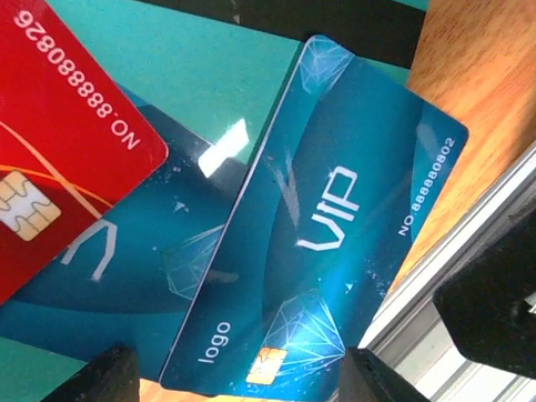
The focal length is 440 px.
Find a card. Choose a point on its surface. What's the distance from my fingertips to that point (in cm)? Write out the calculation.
Where the fingertips would meet: pixel (239, 371), depth ≈ 9.5 cm
Card: pixel (352, 166), depth ≈ 10.0 cm
Forward = object depth - fingertip depth = 10.0 - 9.5 = 0.5 cm
Right of the fingertips ≈ 2.6 cm
Down from the fingertips ≈ -4.6 cm
Total distance = √(forward² + right² + down²) = √(0.5² + 2.6² + (-4.6)²) = 5.3 cm
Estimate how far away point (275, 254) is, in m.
0.10
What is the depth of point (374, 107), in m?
0.10
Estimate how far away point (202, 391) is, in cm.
10.7
